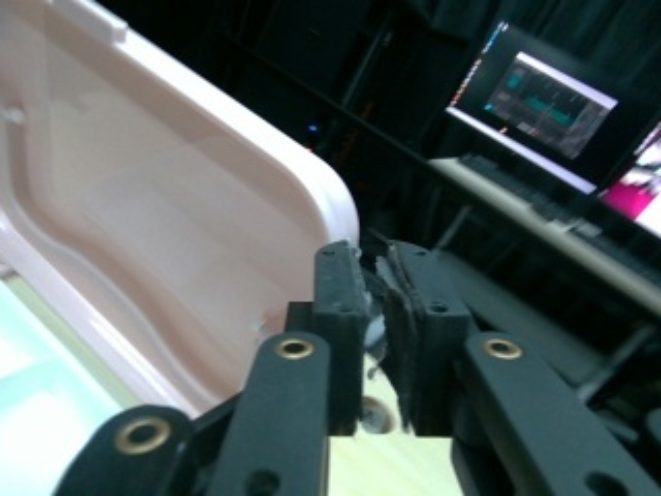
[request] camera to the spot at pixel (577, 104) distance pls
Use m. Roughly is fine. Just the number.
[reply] 1.6
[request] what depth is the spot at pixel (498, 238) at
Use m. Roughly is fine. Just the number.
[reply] 2.0
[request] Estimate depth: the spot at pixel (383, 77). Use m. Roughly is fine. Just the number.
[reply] 2.1
